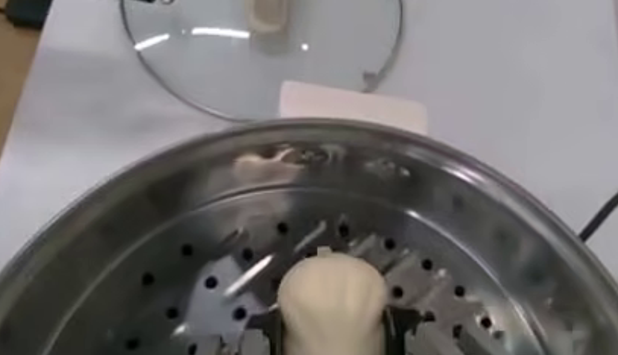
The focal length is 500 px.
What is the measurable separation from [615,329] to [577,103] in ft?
1.198

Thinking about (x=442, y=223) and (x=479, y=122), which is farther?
(x=479, y=122)

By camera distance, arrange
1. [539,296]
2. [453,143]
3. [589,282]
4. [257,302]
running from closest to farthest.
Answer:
1. [589,282]
2. [539,296]
3. [257,302]
4. [453,143]

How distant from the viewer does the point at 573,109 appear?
1.689ft

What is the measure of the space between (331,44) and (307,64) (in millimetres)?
34

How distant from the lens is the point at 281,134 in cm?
23.4

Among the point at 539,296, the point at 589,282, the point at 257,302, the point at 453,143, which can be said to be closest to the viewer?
the point at 589,282

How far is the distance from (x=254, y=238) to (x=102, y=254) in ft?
0.259

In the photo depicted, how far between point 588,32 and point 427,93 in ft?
0.693

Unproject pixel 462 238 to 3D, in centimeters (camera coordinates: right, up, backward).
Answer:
(8.4, -3.4, -27.2)

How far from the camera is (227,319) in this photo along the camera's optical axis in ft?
0.850

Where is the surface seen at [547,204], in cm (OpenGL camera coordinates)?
(22.7, -2.6, -47.4)

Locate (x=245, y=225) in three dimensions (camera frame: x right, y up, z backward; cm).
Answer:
(-3.5, -2.7, -27.6)

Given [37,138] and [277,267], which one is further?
[37,138]

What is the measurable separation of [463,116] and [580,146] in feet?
0.407

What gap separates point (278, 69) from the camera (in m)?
0.476

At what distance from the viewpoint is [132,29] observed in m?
0.484

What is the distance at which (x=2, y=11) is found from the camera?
4.353 ft

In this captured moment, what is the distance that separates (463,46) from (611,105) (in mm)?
167

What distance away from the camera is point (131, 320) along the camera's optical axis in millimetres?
252

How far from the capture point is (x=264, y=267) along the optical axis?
0.272 meters

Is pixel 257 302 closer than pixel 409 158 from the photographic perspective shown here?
No

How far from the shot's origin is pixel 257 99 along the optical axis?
0.465m
